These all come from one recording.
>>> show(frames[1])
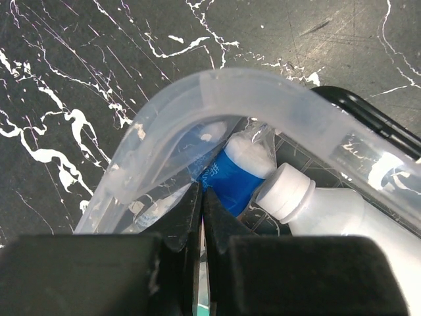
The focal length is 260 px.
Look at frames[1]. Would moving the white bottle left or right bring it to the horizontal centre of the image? left
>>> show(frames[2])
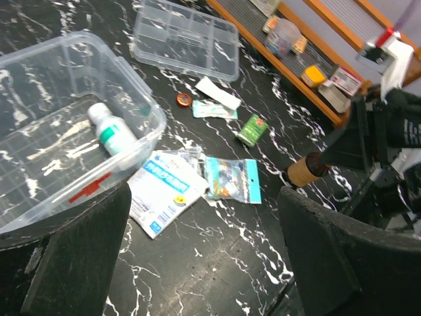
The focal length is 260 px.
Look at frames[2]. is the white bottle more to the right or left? left
